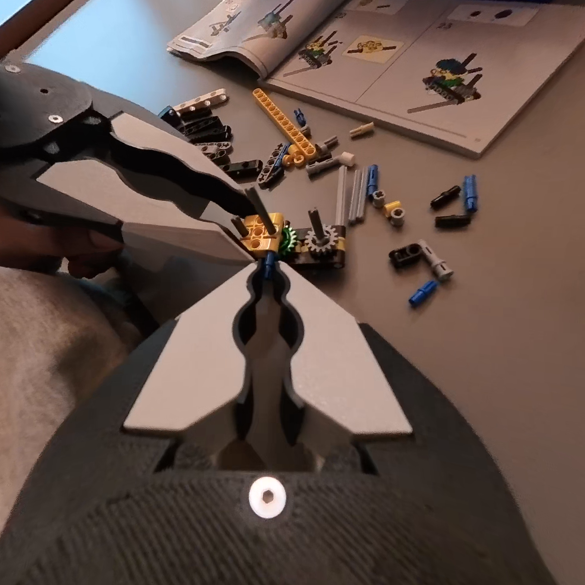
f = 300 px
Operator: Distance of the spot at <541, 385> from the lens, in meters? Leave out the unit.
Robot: 0.132
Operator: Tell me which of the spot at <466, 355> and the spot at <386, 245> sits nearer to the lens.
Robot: spot at <466, 355>
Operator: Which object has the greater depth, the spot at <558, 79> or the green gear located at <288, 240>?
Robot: spot at <558, 79>
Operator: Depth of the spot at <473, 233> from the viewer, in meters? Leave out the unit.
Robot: 0.165
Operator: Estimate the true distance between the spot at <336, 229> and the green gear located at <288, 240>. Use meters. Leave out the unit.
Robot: 0.028
